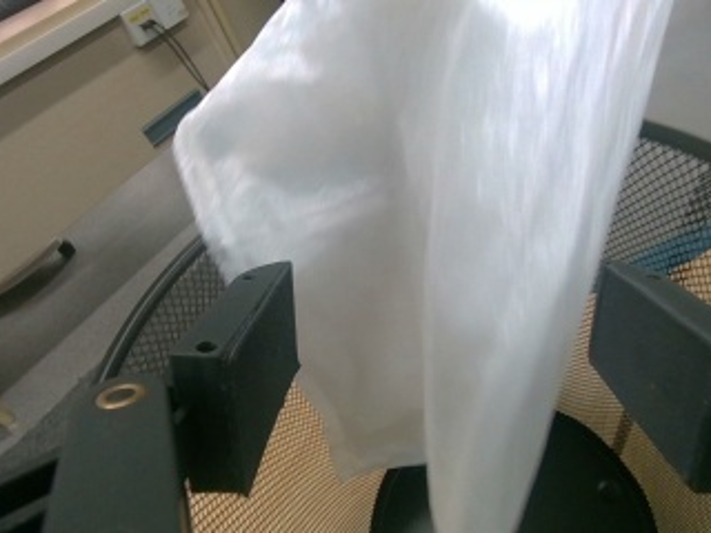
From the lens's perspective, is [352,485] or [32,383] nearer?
[352,485]

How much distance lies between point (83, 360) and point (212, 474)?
1579 mm

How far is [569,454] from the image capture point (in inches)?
13.73

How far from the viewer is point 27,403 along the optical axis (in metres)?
1.399

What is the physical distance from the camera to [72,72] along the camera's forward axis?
1220mm

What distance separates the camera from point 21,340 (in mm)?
1582

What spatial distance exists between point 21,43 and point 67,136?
219mm

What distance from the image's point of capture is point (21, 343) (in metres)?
1.577

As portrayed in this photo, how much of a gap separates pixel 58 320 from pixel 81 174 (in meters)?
0.541

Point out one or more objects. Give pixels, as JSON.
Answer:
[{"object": "bag", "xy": [423, 200]}]

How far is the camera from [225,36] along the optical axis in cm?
147.6

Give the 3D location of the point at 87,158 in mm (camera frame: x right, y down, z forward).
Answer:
(-696, -282, 1316)

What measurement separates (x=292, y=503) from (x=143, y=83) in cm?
129.1

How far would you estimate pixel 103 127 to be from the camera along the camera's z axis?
1.320m

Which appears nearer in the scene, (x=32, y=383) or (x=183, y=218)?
(x=32, y=383)

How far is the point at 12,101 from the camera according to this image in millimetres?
1154

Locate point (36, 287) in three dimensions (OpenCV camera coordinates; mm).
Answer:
(-1090, 73, 1743)

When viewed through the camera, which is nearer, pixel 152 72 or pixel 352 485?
pixel 352 485
